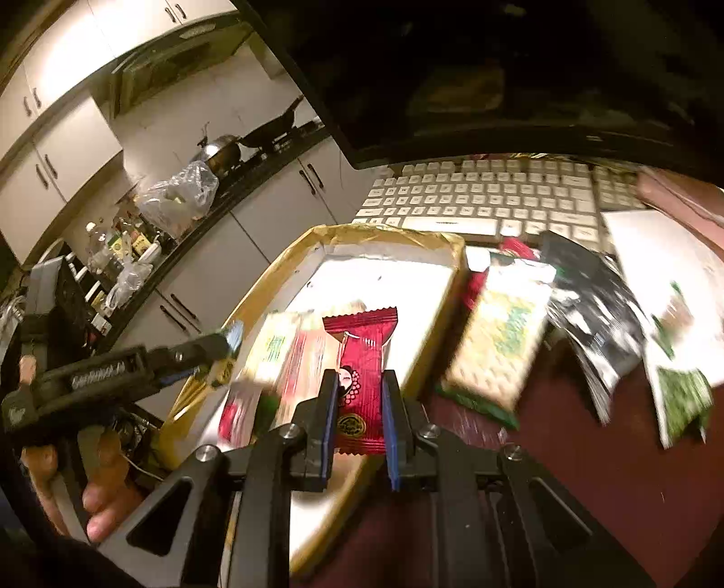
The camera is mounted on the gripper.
Please report the distance between the lens and the red packet near x=362, y=362. Roughly is fine. 13 centimetres.
Please report the distance between the lens and pixel x=516, y=254. Roughly is fine. 19 centimetres.
Please report the distance between the lens and pixel x=161, y=246. Roughly is fine. 86 centimetres.
Please report the distance between the lens and pixel x=362, y=187. Roughly is fine. 131 centimetres.
Please report the distance between the lens and pixel x=359, y=122. Roughly is fine. 33 centimetres.
